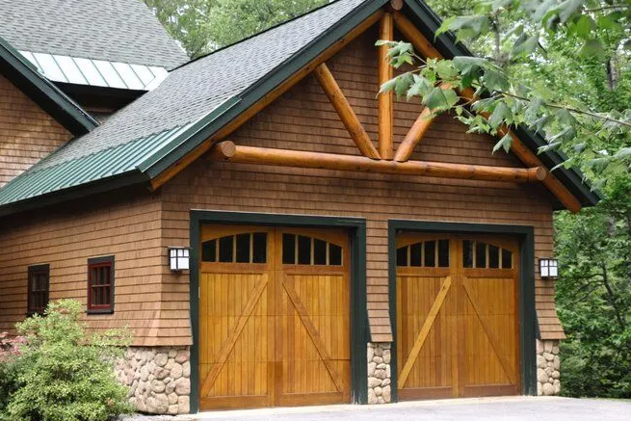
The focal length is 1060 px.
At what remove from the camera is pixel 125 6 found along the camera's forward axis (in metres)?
23.8

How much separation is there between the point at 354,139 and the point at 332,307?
2.34 meters

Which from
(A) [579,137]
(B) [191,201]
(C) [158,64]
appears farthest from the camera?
(C) [158,64]

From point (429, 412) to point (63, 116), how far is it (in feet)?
29.5

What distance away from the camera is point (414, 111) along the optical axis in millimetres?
15316

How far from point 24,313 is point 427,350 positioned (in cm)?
644

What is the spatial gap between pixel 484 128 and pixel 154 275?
6832 millimetres

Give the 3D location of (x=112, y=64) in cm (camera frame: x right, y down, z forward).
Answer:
(-403, -290, 2094)

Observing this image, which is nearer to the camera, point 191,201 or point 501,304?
point 191,201

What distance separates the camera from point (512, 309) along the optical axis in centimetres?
1611

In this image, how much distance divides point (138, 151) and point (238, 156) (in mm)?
1389

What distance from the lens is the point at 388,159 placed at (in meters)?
14.6

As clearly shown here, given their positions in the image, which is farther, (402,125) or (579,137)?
(402,125)

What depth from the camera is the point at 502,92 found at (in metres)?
5.86

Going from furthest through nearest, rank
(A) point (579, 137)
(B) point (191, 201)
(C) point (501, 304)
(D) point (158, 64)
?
(D) point (158, 64), (C) point (501, 304), (B) point (191, 201), (A) point (579, 137)

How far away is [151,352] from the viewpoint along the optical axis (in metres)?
13.0

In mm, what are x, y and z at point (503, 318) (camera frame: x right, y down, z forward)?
(2851, 1637, 15998)

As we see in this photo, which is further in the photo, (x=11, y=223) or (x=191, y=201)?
(x=11, y=223)

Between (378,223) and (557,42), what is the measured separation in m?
7.05

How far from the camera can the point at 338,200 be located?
14.5 m

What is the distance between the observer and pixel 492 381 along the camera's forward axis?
15748 millimetres

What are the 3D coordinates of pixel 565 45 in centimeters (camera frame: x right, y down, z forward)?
(464, -306, 1965)

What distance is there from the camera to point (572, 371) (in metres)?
23.2
